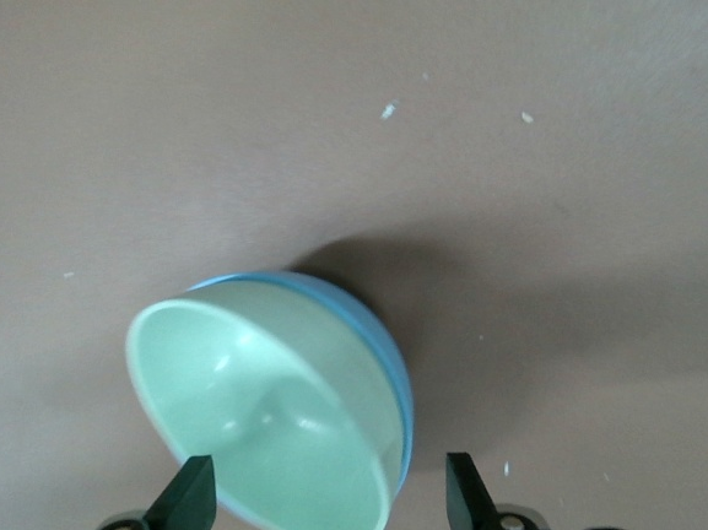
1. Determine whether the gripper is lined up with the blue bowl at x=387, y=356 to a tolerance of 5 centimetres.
yes
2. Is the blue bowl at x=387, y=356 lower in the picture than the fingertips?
no
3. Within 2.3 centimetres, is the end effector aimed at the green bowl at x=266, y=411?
no
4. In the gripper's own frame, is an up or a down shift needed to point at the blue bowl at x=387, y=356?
up
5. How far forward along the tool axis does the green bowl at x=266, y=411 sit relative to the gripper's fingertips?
~8.1 centimetres
